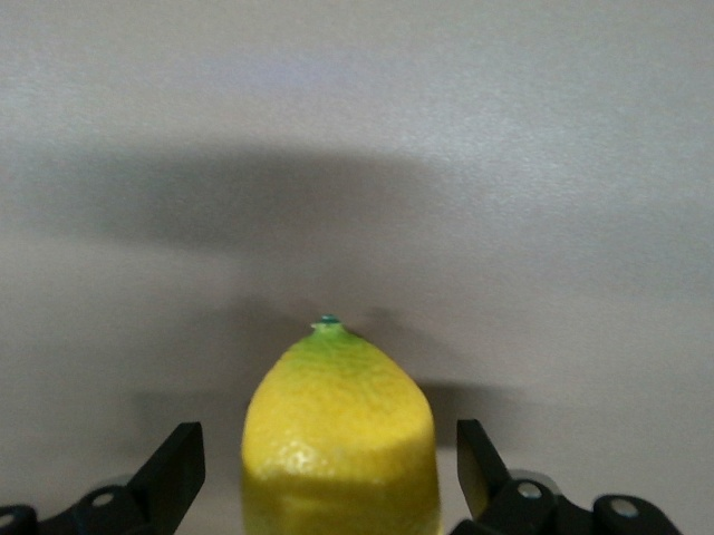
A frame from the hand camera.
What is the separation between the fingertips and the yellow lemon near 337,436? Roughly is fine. My estimate: 0.05 meters.
